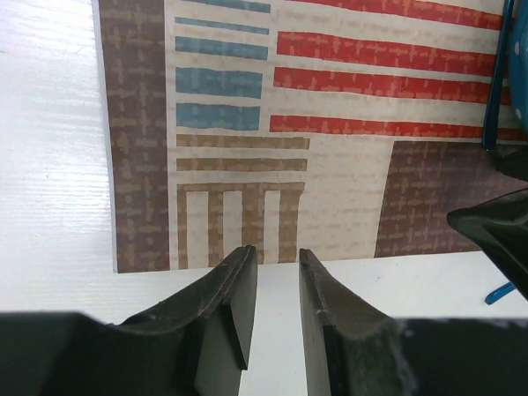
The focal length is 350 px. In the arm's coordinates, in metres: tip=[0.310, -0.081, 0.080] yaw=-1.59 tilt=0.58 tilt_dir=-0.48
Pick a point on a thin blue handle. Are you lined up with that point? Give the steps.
Thin blue handle: at (504, 290)
Going straight down, the gripper lands at: (248, 200)
Gap right in the image ≈ 0.233 m
Gap up in the image ≈ -0.110 m
Image right, in the arm's axes = (cos(yaw), sin(yaw)) = (cos(-1.59), sin(-1.59)) = (-0.019, -1.000)
Image up, in the arm's axes = (-sin(yaw), cos(yaw)) = (1.000, -0.019)
Move = gap right · image right + gap up · image up = 0.233 · (-0.019, -1.000) + (-0.110) · (1.000, -0.019) = (-0.114, -0.231) m
Goal = tip + move = (0.310, -0.081) + (-0.114, -0.231) = (0.196, -0.312) m
Length of the move = √((-0.114)² + (-0.231)²) = 0.258 m
Lined up (within 0.02 m)? 0.258 ≥ 0.02, so no
